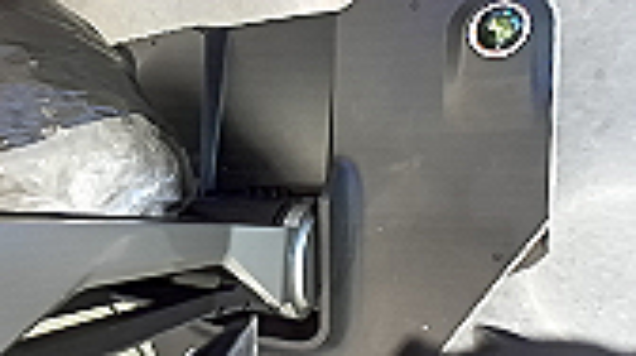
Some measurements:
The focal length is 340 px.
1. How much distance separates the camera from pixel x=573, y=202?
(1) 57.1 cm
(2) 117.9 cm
(1)
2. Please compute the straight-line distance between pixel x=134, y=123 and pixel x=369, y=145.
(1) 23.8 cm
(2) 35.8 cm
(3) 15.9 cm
(1)
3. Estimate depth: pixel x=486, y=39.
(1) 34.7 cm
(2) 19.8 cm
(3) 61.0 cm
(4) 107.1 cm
(1)
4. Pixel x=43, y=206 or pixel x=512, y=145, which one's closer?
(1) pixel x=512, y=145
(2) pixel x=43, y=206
(2)
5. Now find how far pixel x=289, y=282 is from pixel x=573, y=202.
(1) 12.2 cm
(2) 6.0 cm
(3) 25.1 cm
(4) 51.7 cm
(4)
